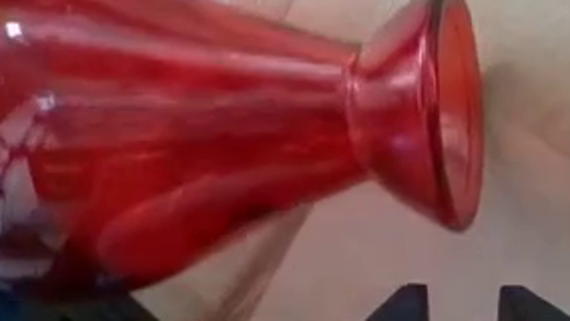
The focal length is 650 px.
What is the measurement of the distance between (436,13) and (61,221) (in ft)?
0.245

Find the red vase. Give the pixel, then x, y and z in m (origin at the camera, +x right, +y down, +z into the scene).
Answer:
(169,137), at (-0.019, -0.004, 0.114)

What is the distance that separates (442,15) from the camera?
101 mm

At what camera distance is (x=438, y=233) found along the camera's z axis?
0.143m

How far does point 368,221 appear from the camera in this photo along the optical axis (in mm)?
153

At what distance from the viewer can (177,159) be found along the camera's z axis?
0.378ft

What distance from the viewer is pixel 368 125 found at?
0.336 feet

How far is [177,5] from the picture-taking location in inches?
4.89

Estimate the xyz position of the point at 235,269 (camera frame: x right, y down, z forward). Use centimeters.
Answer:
(-1.3, 3.0, 17.9)

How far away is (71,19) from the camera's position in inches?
4.79

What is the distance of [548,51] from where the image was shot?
0.404 feet

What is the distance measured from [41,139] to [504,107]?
0.087 metres

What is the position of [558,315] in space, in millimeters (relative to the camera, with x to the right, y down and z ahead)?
(38, 22, 85)

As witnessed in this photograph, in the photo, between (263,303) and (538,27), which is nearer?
(538,27)

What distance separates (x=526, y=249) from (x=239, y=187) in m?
0.062

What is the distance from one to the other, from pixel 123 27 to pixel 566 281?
0.098 metres

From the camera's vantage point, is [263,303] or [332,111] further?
[263,303]

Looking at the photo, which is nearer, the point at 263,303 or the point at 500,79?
the point at 500,79
